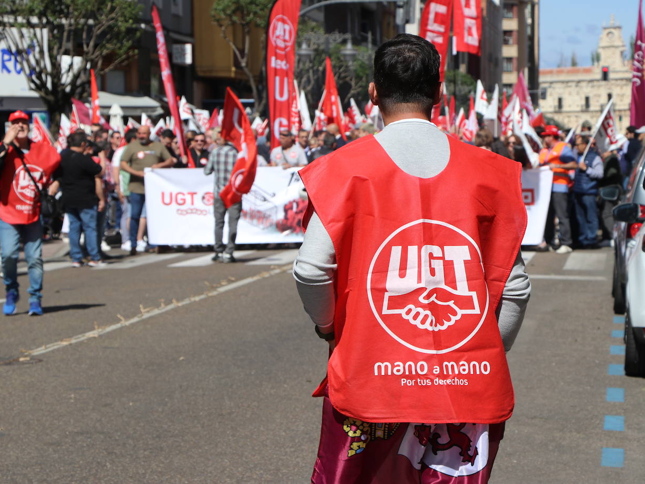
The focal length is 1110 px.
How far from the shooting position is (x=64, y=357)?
27.1 feet

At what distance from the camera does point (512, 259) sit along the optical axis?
291cm

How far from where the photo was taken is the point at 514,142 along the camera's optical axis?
58.4 feet

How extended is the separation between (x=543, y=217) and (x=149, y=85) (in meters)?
26.8

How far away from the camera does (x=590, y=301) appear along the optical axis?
11421 mm

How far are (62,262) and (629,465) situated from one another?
40.6 ft

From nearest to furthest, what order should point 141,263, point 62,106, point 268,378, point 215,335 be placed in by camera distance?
point 268,378 < point 215,335 < point 141,263 < point 62,106

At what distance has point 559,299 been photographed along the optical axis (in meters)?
11.5

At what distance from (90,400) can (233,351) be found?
184 centimetres

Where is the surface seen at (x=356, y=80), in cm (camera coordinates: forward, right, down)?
(5574, 173, -813)

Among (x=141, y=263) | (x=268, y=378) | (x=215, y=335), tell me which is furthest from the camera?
(x=141, y=263)

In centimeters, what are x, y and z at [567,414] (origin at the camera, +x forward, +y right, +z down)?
(638, 142, 100)

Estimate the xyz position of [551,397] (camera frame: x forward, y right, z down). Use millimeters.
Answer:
(6847, 1421, 964)

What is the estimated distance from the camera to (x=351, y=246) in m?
2.86

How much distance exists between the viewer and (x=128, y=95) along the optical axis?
38.6 meters

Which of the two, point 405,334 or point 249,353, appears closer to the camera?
point 405,334

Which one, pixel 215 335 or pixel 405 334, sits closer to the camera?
pixel 405 334

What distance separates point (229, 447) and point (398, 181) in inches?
122

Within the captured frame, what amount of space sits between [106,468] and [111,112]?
76.6 feet

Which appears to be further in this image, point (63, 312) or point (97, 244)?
point (97, 244)

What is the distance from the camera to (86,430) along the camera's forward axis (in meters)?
6.00

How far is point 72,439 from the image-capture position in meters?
5.81

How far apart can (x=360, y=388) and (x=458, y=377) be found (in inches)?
10.0
